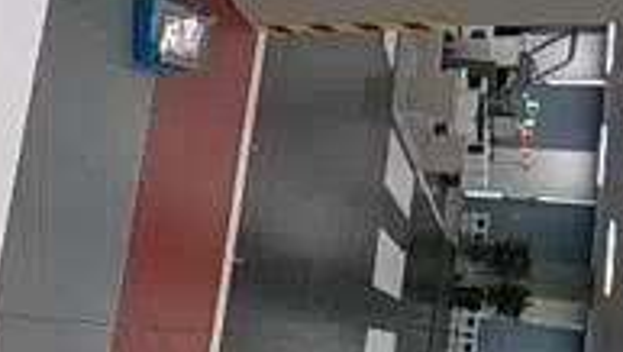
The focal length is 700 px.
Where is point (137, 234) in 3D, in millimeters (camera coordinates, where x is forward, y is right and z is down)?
(2199, -563, 187)

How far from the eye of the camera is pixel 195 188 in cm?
261.7

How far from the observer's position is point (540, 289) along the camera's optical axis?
13.57m

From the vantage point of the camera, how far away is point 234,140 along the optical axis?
295.9 centimetres

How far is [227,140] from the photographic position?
2903 millimetres

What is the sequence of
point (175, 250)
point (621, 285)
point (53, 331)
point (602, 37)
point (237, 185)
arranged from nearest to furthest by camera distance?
point (53, 331), point (175, 250), point (237, 185), point (621, 285), point (602, 37)

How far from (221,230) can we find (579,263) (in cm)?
1180.8

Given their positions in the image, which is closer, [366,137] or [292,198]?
[292,198]

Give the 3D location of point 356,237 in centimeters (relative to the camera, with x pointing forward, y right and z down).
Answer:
(564.0, 32.6, 48.5)

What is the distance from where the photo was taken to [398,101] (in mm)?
6838

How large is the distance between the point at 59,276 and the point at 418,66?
229.73 inches

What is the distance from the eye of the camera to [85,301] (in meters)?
1.92

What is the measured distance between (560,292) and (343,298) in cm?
918.6

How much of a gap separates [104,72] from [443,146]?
260.48 inches

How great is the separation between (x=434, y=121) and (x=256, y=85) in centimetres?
431.5

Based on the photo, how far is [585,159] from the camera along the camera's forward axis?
515.73 inches

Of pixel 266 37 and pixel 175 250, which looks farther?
pixel 266 37

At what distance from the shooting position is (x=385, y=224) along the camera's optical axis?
22.250 feet

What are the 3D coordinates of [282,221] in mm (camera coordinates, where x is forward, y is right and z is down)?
(3727, -167, 240)

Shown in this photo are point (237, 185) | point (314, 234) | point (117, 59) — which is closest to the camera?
point (117, 59)

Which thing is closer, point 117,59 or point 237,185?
point 117,59

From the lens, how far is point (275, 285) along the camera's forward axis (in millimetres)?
3677

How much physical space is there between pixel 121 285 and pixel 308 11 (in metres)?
1.36
